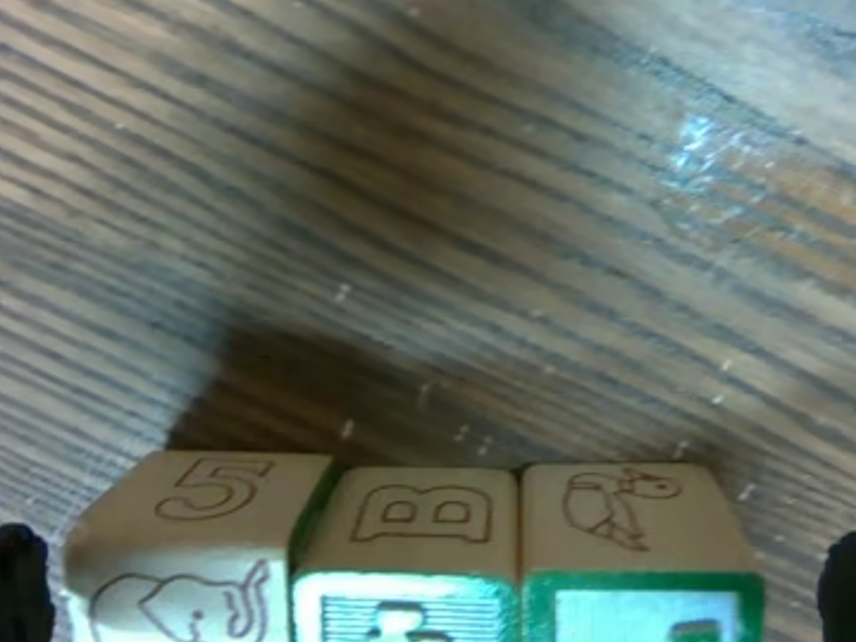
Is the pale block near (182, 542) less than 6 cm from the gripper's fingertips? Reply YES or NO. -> YES
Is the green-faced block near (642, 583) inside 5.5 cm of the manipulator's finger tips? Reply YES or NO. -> YES
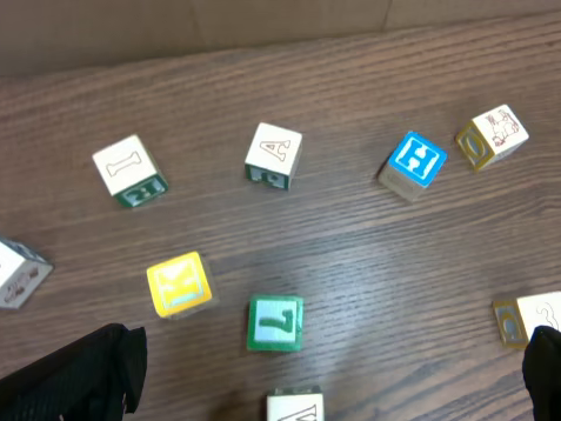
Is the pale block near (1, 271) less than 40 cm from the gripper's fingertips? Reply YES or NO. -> YES
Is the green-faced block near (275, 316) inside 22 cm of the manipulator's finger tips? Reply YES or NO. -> YES
